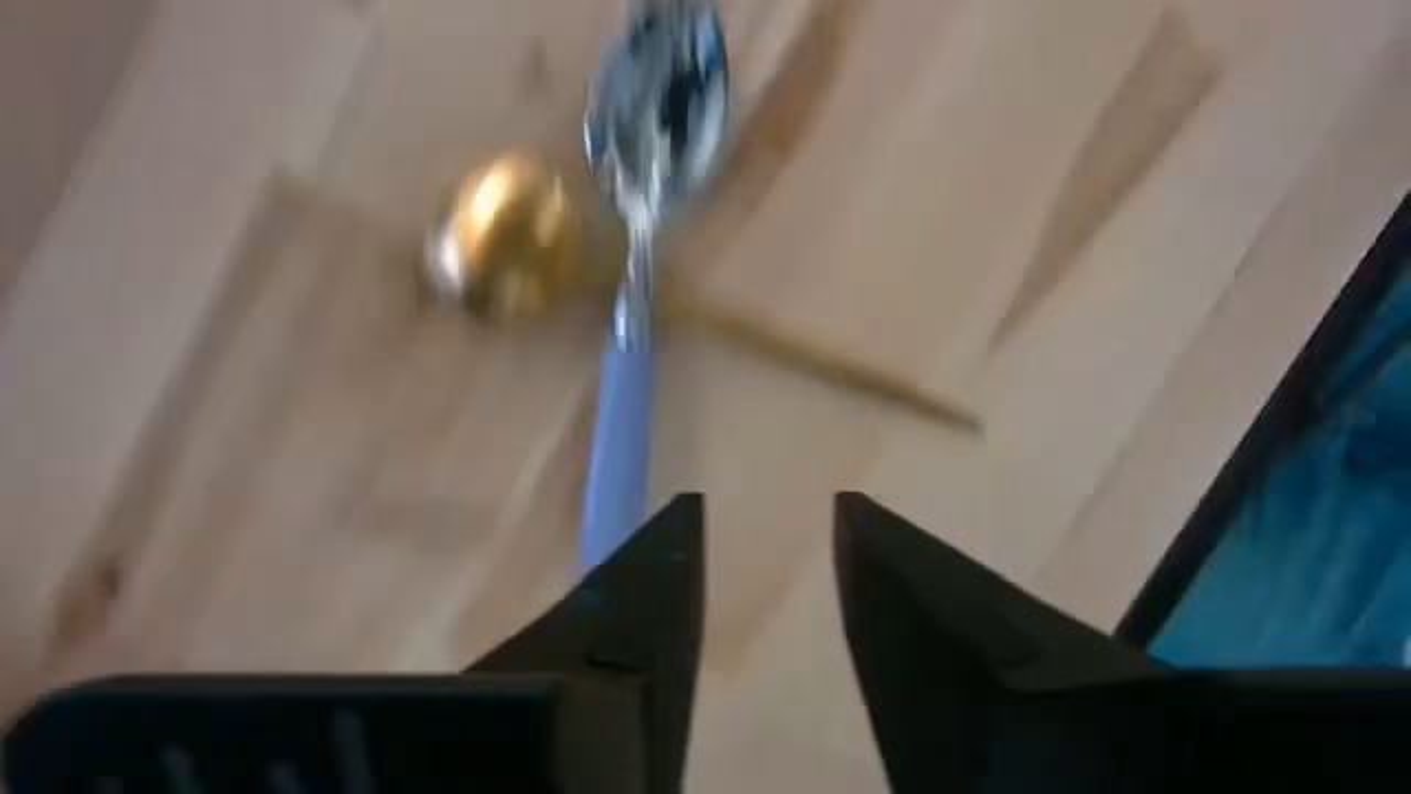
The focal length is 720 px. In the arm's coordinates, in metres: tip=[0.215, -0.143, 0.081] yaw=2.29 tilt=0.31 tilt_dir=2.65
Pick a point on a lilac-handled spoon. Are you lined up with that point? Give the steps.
Lilac-handled spoon: at (629, 331)
Going straight down, the gripper lands at: (655, 401)
Offset right in the image ≈ -0.007 m
Offset up in the image ≈ 0.019 m
Image right, in the arm's axes = (cos(yaw), sin(yaw)) = (cos(2.29), sin(2.29)) = (-0.659, 0.752)
Image up, in the arm's axes = (-sin(yaw), cos(yaw)) = (-0.752, -0.659)
Move = offset right · image right + offset up · image up = -0.007 · (-0.659, 0.752) + 0.019 · (-0.752, -0.659) = (-0.010, -0.018) m
Goal = tip + move = (0.215, -0.143) + (-0.010, -0.018) = (0.205, -0.161) m
Distance to move = √((-0.010)² + (-0.018)²) = 0.021 m
Lined up (within 0.02 m)? 0.021 ≥ 0.02, so no
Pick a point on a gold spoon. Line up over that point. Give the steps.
Gold spoon: at (512, 232)
Going straight down, the gripper lands at: (655, 401)
Offset right in the image ≈ -0.035 m
Offset up in the image ≈ 0.044 m
Image right, in the arm's axes = (cos(yaw), sin(yaw)) = (cos(2.29), sin(2.29)) = (-0.659, 0.752)
Image up, in the arm's axes = (-sin(yaw), cos(yaw)) = (-0.752, -0.659)
Move = offset right · image right + offset up · image up = -0.035 · (-0.659, 0.752) + 0.044 · (-0.752, -0.659) = (-0.010, -0.055) m
Goal = tip + move = (0.215, -0.143) + (-0.010, -0.055) = (0.205, -0.198) m
Distance to move = √((-0.010)² + (-0.055)²) = 0.056 m
Lined up before moving (within 0.02 m)? 0.056 ≥ 0.02, so no
